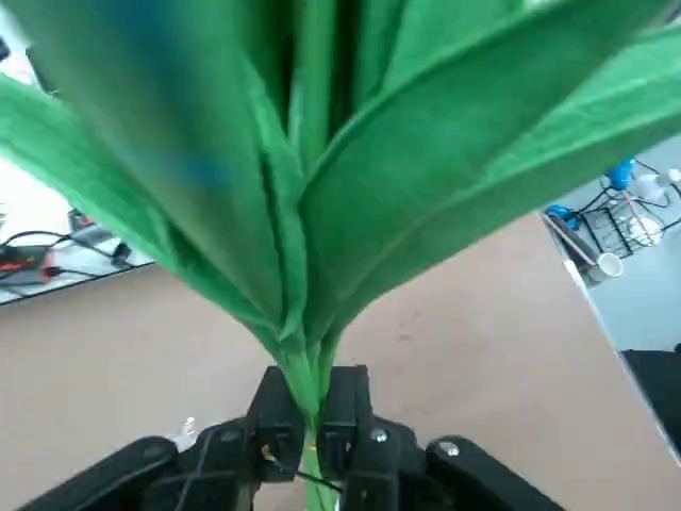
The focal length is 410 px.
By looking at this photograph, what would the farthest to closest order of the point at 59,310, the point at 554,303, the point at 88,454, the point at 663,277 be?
the point at 663,277, the point at 554,303, the point at 59,310, the point at 88,454

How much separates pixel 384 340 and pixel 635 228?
138.2 centimetres

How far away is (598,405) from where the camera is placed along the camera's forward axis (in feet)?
2.148

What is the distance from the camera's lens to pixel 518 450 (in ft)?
2.019

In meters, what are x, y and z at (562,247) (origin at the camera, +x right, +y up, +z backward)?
(0.404, 0.023, -0.756)

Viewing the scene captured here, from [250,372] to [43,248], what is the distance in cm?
35.9

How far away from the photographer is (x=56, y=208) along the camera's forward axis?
0.643m

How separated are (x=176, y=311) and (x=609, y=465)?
0.703 metres

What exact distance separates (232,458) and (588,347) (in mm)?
747

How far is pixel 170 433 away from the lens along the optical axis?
0.565 m

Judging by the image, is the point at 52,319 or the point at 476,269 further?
the point at 476,269

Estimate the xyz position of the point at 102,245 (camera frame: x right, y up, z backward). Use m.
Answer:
(-0.370, 0.022, -0.628)

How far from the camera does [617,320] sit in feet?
4.764

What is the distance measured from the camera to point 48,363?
578mm

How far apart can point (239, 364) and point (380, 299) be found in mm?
242

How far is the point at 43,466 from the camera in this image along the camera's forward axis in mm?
534

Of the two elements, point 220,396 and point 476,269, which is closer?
point 220,396

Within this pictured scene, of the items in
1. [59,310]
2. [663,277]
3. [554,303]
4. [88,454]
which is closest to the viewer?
[88,454]

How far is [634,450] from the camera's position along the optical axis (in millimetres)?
637

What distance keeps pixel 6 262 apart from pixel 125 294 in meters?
0.165

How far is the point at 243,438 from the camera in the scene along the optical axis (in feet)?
0.336

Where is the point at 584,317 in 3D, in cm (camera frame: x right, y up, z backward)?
(41.7, -10.0, -70.8)

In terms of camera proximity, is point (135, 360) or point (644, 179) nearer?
point (135, 360)
